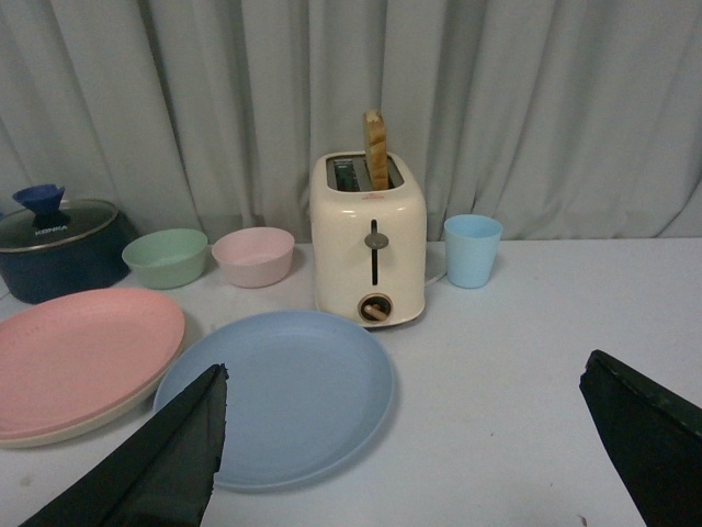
> alignment move for the blue plate at (310, 384)? Report lengths in cm. No need to be exact. Positive means right and down.
-5, 25
> Along the approach direction, how far is the blue plate at (310, 384) past the fingertips? Report lengths in cm. No need to be exact.
25
